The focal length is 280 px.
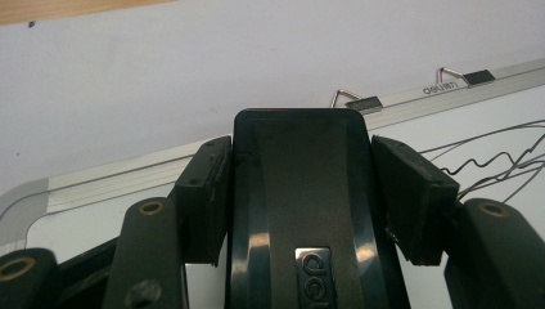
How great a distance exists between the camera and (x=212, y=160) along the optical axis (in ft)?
0.27

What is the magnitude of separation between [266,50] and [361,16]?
0.270 ft

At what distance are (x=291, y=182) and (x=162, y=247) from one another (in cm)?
4.2

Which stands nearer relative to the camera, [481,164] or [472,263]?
[472,263]

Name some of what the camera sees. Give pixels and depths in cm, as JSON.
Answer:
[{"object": "eraser", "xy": [298, 169], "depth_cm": 8.7}, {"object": "scribble", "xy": [503, 153], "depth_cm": 14.3}]

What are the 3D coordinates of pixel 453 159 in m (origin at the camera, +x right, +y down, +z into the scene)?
(0.091, 0.002, 0.140)

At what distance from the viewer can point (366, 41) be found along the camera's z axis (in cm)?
19.4

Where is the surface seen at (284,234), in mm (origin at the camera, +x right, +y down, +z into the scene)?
(3, 22, 76)

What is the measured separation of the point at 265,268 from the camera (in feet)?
0.24

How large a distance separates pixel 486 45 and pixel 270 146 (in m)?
0.20

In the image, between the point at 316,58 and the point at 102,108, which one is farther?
the point at 316,58

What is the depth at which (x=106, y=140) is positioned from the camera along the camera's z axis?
0.15m

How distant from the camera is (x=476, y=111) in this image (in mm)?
153

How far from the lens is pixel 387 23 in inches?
8.06

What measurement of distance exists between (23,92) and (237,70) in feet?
0.41

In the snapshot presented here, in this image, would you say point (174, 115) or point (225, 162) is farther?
point (174, 115)

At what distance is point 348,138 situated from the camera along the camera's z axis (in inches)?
3.67

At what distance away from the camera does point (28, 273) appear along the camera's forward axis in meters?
0.05
